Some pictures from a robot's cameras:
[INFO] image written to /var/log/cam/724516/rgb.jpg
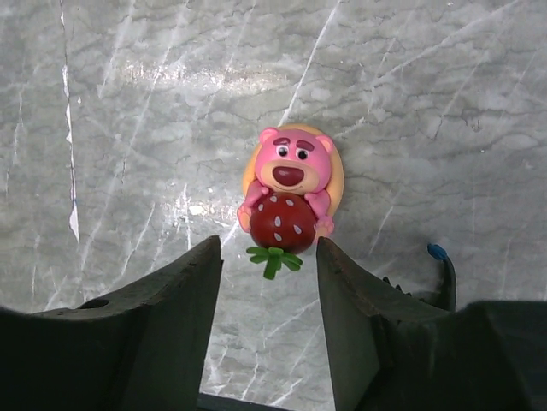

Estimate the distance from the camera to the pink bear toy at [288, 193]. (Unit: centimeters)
15.5 cm
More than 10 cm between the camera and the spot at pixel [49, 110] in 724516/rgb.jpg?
Yes
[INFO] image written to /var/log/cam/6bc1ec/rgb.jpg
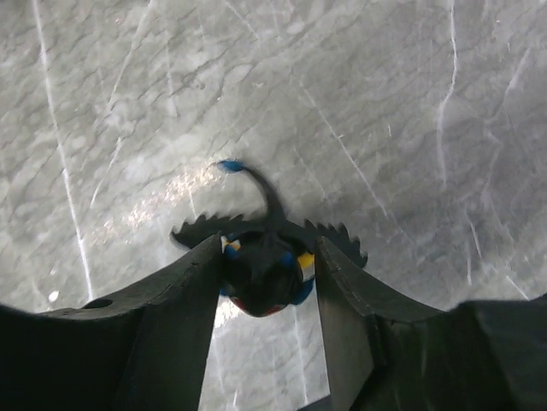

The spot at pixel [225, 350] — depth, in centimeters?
20.4 cm
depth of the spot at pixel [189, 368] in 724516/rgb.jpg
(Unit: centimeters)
10.1 cm
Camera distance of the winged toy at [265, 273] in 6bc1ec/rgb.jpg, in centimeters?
15.3 cm
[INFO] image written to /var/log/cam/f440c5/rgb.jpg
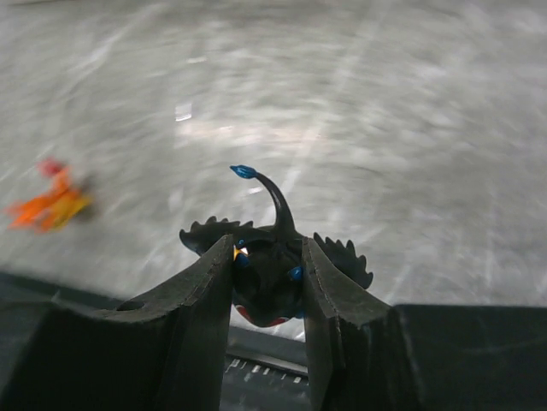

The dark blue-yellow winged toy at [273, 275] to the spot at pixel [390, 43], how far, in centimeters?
23.9 cm
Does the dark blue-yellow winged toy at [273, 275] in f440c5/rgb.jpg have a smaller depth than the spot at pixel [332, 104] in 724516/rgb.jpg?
Yes
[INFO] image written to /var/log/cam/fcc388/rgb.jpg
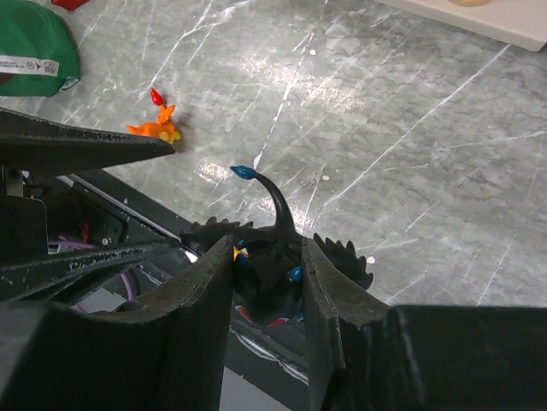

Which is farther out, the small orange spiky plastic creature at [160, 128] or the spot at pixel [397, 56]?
The small orange spiky plastic creature at [160, 128]
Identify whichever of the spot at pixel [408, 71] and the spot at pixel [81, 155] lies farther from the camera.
The spot at pixel [408, 71]
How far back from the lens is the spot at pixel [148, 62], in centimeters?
45.2 cm
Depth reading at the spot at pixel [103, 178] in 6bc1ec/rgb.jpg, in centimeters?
20.0 cm
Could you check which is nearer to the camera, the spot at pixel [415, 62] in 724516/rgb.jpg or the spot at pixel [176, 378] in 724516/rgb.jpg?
The spot at pixel [176, 378] in 724516/rgb.jpg
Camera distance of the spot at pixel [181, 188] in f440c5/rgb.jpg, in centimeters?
34.2 cm
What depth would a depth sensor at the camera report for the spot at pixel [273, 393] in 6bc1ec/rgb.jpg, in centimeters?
20.4 cm
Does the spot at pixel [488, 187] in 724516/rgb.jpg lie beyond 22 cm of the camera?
No
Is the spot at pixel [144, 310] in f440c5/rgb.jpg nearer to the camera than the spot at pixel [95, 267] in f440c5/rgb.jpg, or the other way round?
The spot at pixel [144, 310] in f440c5/rgb.jpg
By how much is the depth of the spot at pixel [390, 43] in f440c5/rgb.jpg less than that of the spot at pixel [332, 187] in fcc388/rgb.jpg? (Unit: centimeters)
10.9 cm
